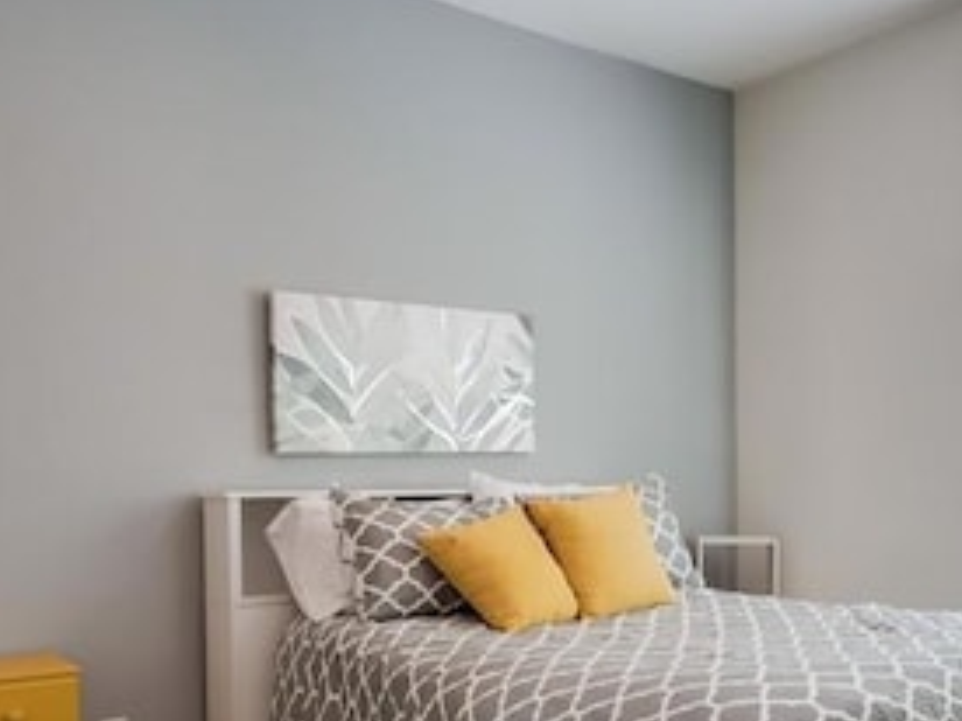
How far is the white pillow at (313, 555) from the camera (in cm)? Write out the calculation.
Opposite edges: (291, 498), (340, 613)
Physical size: about 36.6 cm
Size in pixels = sqrt((340 - 291)^2 + (613 - 498)^2) = 125 px
Focal length: about 1070 px
Depth = focal length * physical size / size in pixels = 1070 * 36.6 / 125 = 313.3 cm
